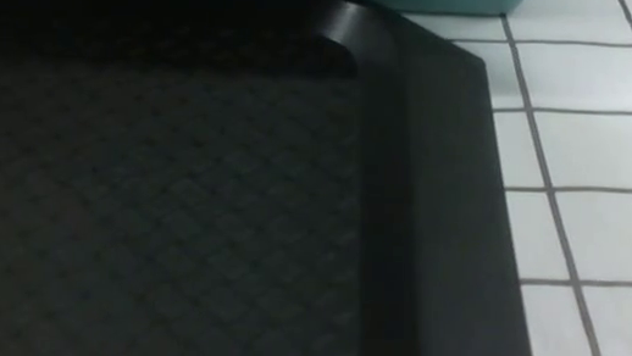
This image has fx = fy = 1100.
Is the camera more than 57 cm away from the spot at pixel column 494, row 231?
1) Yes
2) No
2) No

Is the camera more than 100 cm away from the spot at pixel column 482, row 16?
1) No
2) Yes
1) No

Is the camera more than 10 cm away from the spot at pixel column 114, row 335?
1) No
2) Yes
2) Yes

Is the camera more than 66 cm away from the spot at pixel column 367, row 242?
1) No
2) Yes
1) No

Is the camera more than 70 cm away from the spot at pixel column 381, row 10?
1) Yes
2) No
2) No

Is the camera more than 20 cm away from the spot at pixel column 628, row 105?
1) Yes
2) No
1) Yes

